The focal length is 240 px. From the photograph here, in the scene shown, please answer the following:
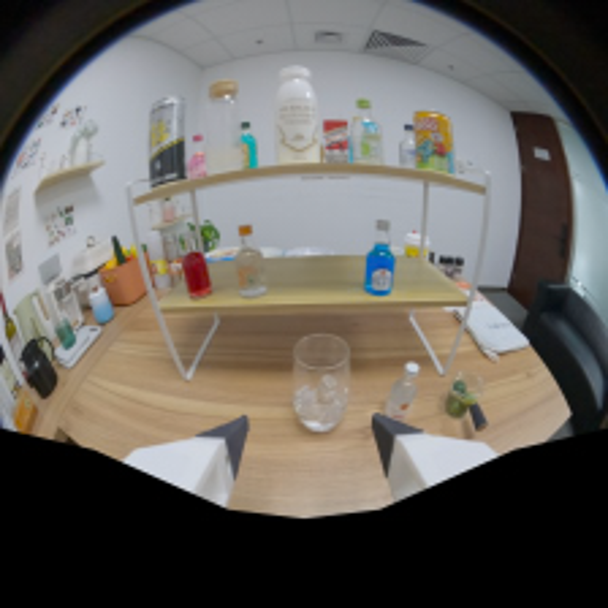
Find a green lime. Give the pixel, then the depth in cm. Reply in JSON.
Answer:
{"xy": [457, 400], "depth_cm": 27.5}

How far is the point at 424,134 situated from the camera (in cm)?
20.5

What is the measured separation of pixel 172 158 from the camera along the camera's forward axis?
0.737 feet

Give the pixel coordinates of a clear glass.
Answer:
(321,381)

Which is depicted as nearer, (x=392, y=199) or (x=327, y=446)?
(x=327, y=446)

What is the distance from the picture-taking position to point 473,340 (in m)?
0.443

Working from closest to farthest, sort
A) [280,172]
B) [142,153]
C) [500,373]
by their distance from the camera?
1. [280,172]
2. [500,373]
3. [142,153]

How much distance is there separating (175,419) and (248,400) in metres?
0.131

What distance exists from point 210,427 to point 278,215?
1.948 m

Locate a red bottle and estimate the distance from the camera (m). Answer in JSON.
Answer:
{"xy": [196, 270], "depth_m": 0.306}

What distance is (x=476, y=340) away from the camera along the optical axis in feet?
1.408

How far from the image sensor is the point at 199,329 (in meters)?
0.538

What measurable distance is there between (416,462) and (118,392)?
20.27 inches

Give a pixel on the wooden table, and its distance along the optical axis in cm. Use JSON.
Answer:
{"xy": [164, 394], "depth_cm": 35.5}

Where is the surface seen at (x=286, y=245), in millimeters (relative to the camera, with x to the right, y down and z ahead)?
(-164, -553, 2130)

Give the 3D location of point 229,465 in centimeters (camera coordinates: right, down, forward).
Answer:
(-3.5, 7.6, 8.9)

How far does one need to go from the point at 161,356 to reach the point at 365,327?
463 mm

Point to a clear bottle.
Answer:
[248,261]

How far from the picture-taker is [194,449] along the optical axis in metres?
0.077

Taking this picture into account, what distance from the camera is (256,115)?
4.950 ft

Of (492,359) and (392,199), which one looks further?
(392,199)

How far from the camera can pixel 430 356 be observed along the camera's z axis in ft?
1.372

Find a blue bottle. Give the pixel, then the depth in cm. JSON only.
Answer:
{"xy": [381, 267], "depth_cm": 29.0}
